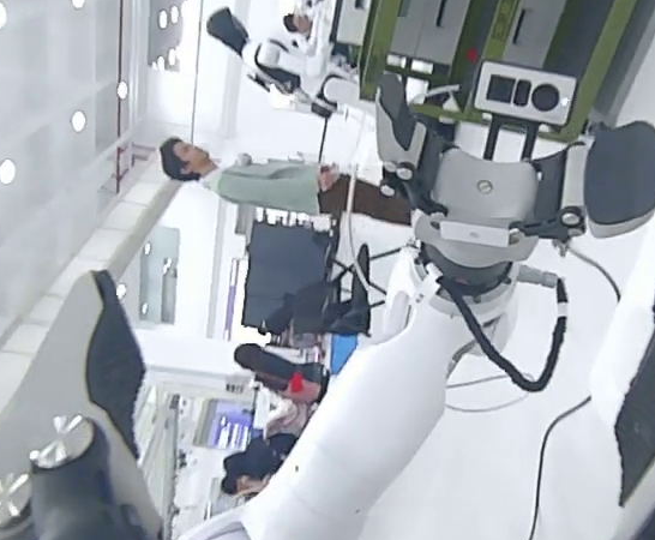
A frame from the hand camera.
the spot at 264,54 depth value (m): 2.98
depth at the spot at 632,131 (m): 0.26
more remote of the spot at 523,519 and the spot at 59,9: spot at 59,9
the spot at 60,411 depth estimate (m): 0.09
farther one between the spot at 587,217 and the spot at 595,43: spot at 595,43
